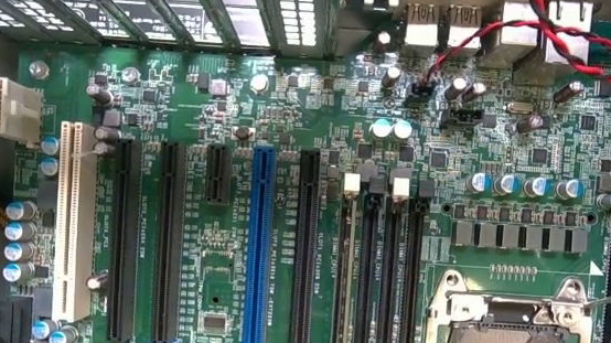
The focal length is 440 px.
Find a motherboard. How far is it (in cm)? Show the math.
Pixel: (259, 229)
Endpoints: (8, 267), (606, 277)
Apparent span = √((606 − 8)² + (277 − 267)²) = 598 px
Real span ≈ 27.2 cm
Depth = focal length × real span ÷ apparent span = 440 × 27.2 ÷ 598 = 20.0 cm
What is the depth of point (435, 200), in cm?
19.9
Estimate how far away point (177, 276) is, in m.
0.20
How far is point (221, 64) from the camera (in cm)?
19.8
